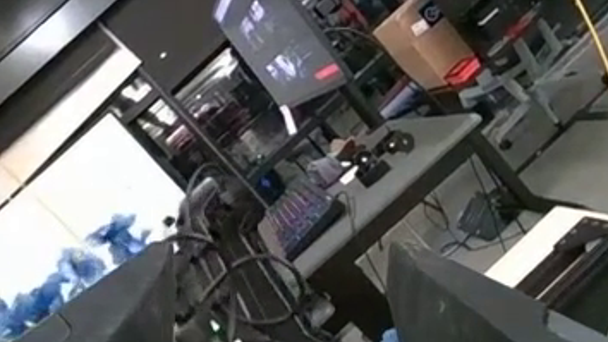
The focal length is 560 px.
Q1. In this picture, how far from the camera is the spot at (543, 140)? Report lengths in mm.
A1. 3274 mm

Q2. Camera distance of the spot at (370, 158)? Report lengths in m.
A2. 1.227 m

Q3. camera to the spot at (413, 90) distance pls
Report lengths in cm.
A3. 269.9 cm

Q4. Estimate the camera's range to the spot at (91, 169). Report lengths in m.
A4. 3.061 m

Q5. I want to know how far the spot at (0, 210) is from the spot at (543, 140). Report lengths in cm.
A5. 307.3 cm

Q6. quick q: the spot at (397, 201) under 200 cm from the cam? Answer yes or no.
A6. yes

